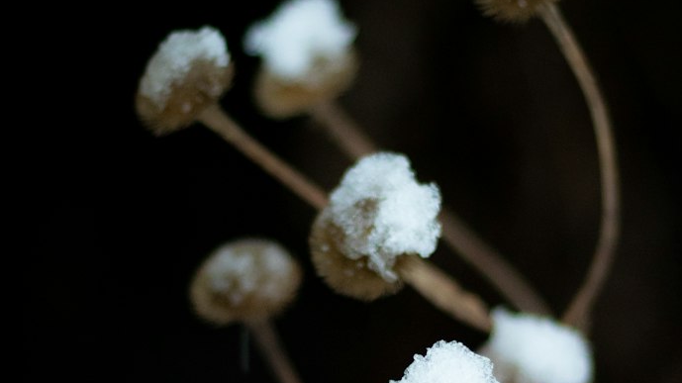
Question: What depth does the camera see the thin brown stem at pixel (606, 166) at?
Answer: 10.1 cm

